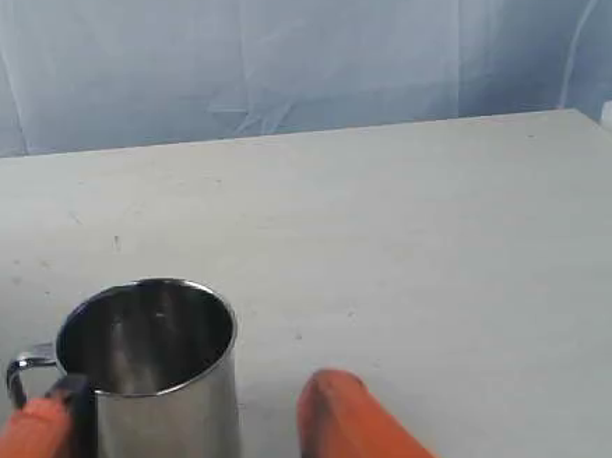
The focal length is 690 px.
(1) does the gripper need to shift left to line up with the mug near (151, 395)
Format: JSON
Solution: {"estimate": true}
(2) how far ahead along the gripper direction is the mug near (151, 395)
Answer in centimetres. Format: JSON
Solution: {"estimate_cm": 14.0}
